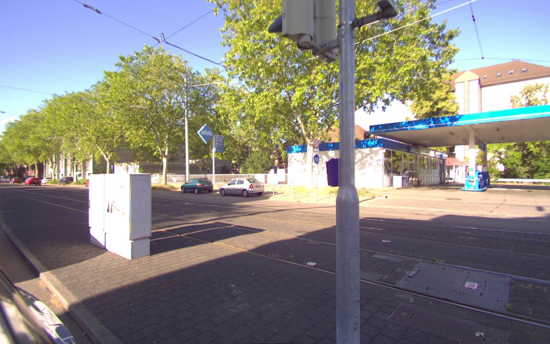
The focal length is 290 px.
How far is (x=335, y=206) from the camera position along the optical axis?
14.5m

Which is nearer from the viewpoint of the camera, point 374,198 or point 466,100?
point 374,198

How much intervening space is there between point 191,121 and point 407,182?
28.0 meters

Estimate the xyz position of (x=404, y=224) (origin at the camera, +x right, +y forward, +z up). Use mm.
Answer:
(3704, 7883, -1423)

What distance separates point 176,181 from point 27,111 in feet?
176

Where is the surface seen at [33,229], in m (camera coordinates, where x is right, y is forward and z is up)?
(-6.38, 7.68, -1.53)

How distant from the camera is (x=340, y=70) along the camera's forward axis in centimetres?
183

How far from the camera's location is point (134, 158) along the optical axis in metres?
68.9

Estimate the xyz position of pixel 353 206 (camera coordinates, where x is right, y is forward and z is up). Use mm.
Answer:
(4266, 14826, -1790)

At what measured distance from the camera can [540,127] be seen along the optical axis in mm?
20703

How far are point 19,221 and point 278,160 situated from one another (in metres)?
63.2

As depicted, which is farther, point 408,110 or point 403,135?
point 408,110

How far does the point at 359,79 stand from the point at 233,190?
20.6m

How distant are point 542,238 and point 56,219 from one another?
522 inches

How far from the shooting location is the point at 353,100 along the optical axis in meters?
1.88

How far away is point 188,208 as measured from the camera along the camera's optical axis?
40.7 feet

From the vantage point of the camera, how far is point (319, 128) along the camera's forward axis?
21.6m

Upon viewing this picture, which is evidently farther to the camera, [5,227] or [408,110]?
[408,110]

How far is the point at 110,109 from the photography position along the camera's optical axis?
27767 millimetres

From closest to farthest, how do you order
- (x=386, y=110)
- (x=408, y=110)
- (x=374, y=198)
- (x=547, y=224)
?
(x=547, y=224)
(x=374, y=198)
(x=386, y=110)
(x=408, y=110)

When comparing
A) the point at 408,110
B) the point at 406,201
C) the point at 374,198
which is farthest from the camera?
the point at 408,110

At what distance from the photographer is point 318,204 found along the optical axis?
15.6m

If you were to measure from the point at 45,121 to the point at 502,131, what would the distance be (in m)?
68.0
